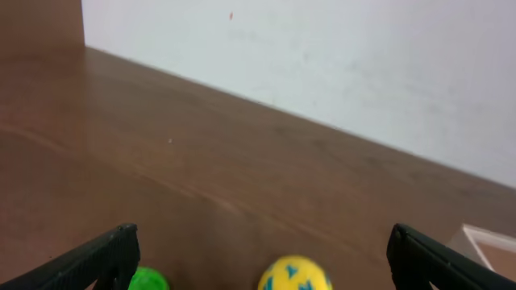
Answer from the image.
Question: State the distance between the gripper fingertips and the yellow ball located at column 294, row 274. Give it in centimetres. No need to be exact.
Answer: The yellow ball located at column 294, row 274 lies roughly 13 cm from the fingertips.

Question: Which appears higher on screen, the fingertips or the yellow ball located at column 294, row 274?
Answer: The fingertips are higher in the shot.

